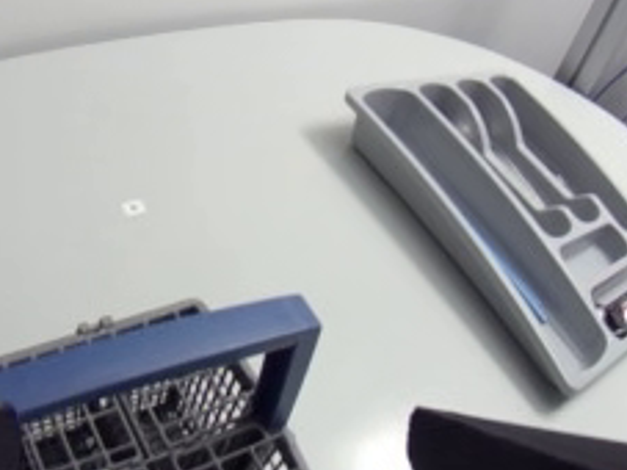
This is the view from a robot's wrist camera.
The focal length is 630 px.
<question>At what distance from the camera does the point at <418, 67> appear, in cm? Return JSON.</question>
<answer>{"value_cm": 82.9}</answer>
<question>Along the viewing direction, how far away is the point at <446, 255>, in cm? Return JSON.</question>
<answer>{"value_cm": 58.4}</answer>
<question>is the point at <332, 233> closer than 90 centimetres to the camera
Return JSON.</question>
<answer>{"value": true}</answer>
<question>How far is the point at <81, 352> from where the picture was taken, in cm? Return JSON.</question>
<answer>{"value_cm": 17.5}</answer>
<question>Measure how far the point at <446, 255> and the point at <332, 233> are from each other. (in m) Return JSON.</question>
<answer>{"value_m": 0.113}</answer>
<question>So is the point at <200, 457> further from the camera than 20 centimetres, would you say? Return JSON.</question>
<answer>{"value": true}</answer>
